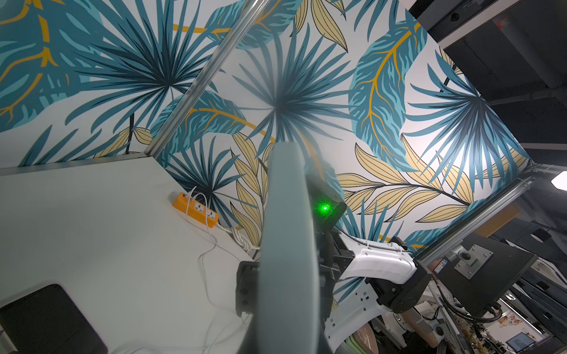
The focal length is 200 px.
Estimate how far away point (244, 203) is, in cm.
80.8
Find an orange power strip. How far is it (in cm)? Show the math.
Location: (195, 211)
Endpoints: (176, 199), (217, 222)
Apparent span = sqrt((217 - 176)^2 + (222 - 199)^2) = 47 px
Physical span ≈ 15.9 cm
Distance from the camera = focal length * physical span / apparent span = 200 * 15.9 / 47 = 67.7 cm
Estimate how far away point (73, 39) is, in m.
0.360
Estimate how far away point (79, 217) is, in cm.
43.7
